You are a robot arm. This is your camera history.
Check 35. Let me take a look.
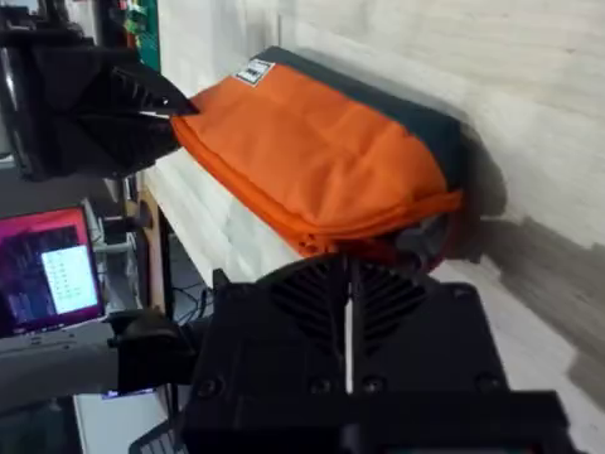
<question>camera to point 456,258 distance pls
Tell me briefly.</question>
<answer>Looks like 246 mm.</answer>
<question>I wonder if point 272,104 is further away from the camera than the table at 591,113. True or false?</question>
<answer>True</answer>
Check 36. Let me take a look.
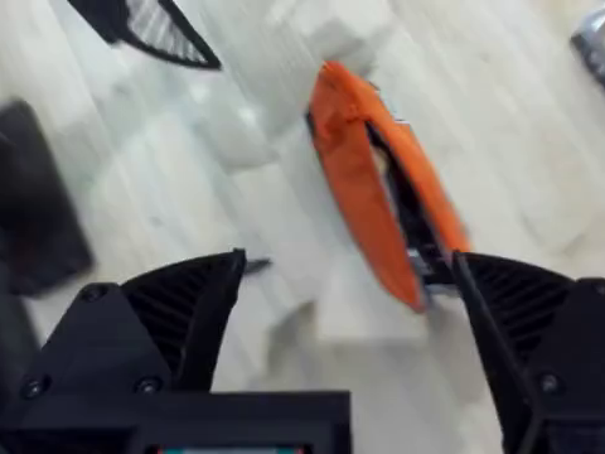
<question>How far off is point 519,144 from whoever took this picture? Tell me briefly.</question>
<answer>Estimated at 440 mm.</answer>
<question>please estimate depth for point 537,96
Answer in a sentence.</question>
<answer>Point 537,96 sits about 446 mm away.</answer>
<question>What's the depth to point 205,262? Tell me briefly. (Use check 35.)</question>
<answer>695 mm or so.</answer>
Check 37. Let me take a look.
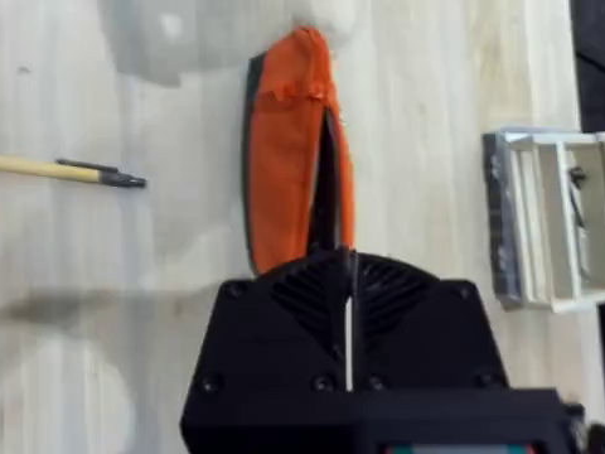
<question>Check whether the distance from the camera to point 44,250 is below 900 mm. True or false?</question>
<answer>True</answer>
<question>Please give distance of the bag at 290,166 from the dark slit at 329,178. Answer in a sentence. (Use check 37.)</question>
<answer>They're about 33 mm apart.</answer>
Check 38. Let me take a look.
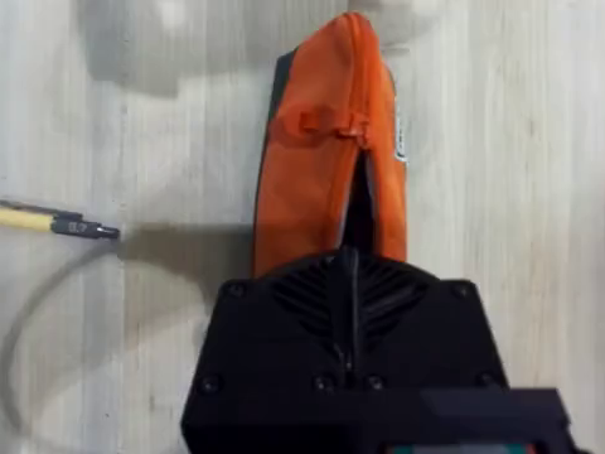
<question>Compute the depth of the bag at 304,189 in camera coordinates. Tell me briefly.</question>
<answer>About 233 mm.</answer>
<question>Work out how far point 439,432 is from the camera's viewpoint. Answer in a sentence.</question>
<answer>It's about 105 mm away.</answer>
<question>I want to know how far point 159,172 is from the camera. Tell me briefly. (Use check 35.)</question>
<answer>Around 859 mm.</answer>
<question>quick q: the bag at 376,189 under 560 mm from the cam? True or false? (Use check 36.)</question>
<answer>True</answer>
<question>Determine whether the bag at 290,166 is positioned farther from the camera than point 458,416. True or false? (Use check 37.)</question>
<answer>True</answer>
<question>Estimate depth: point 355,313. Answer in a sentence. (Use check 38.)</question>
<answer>It's 158 mm away.</answer>
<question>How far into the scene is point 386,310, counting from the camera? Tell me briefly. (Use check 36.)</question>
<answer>Maybe 428 mm.</answer>
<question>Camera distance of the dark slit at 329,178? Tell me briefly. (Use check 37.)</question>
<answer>Roughly 360 mm.</answer>
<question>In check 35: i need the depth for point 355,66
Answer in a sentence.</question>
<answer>The depth is 293 mm.</answer>
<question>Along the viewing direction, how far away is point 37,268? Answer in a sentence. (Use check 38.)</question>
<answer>Its depth is about 288 mm.</answer>
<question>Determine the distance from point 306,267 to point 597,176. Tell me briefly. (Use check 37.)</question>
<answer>Best guess: 478 mm.</answer>
